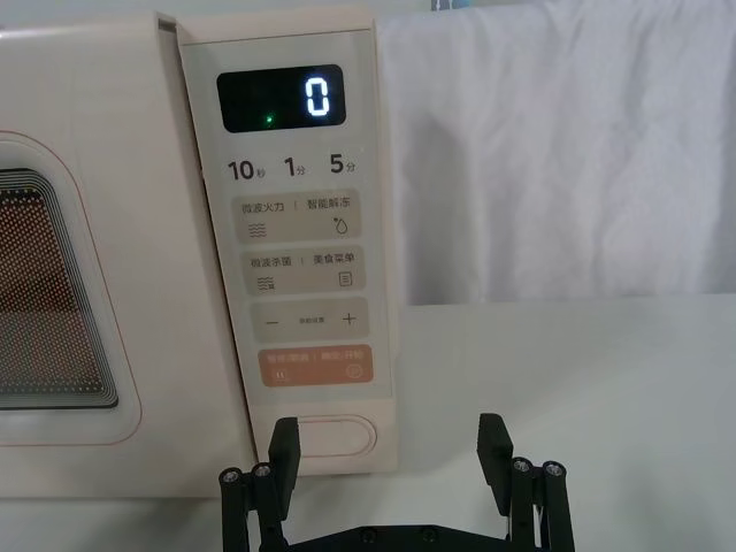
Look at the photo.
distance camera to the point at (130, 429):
0.254 m.
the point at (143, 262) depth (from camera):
0.217 m.
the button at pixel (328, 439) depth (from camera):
0.253 m.
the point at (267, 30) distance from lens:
0.181 m.
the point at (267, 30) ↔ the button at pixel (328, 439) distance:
0.204 m.
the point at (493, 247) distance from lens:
0.556 m.
